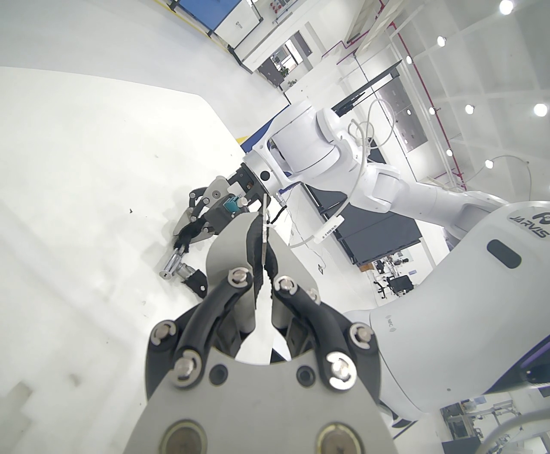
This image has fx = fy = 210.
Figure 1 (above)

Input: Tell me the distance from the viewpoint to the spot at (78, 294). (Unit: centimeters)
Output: It's about 19.5 cm away.
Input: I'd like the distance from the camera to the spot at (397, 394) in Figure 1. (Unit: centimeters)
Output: I'd say 35.3 cm.
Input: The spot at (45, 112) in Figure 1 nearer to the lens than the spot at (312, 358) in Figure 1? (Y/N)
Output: N.
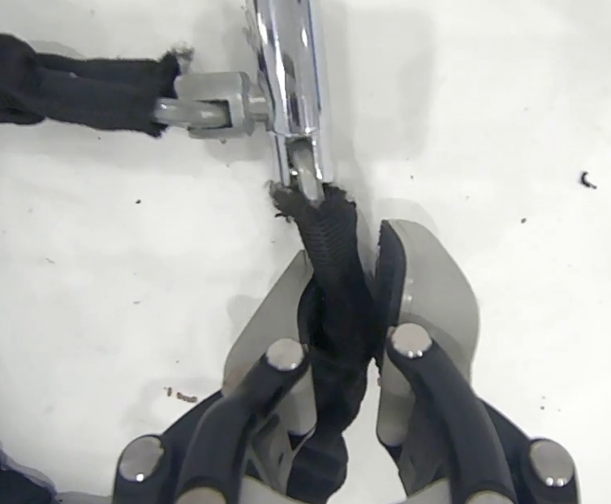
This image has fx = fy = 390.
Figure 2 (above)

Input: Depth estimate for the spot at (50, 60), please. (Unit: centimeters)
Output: The depth is 10.9 cm.
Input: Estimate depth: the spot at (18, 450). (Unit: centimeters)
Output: Estimated at 17.6 cm.
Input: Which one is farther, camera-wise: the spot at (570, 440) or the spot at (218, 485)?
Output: the spot at (570, 440)
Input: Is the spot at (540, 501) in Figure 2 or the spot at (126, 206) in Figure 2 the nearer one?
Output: The spot at (540, 501) in Figure 2.
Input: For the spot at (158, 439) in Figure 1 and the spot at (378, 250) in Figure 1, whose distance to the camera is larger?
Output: The spot at (378, 250) in Figure 1, I'd say.
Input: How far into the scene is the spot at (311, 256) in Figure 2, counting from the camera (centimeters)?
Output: Around 10.3 cm.
